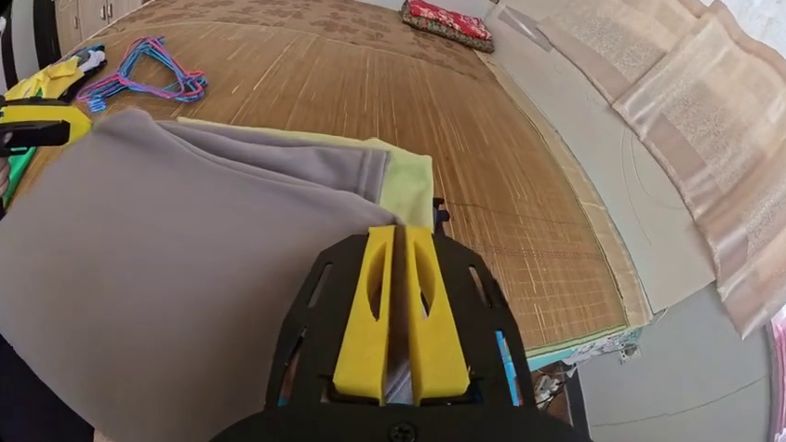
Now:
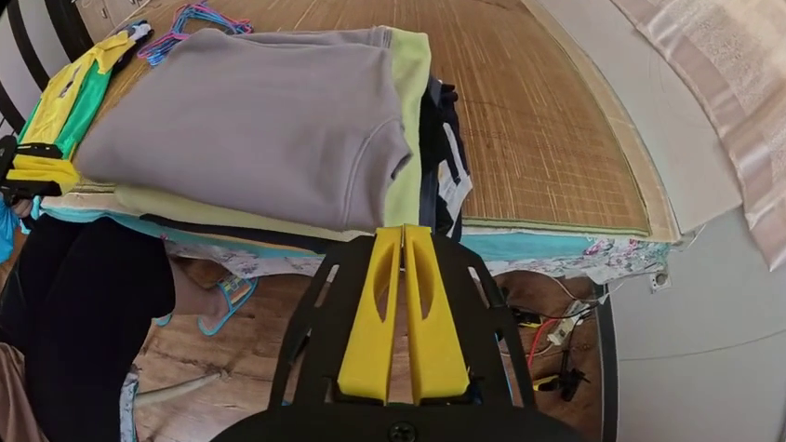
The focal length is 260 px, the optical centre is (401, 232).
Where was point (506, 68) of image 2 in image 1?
[484, 155]
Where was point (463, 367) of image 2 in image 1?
on the gripper
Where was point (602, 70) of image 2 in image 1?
[572, 147]
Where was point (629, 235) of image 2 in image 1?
[608, 334]
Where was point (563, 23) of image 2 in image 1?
[532, 97]
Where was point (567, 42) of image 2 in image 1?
[538, 118]
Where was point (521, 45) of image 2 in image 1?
[496, 125]
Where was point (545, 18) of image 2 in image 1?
[515, 91]
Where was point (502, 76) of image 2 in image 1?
[482, 167]
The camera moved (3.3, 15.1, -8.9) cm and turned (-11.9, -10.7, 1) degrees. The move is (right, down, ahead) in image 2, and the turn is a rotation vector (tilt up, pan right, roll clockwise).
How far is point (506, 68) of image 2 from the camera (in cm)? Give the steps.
In image 1: (484, 155)
Lens distortion: too large to triangulate
Estimated depth ≈ 70.3 cm
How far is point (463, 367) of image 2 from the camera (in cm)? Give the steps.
In image 1: it moves with the camera, so can't triangulate
Estimated depth ≈ 6.3 cm
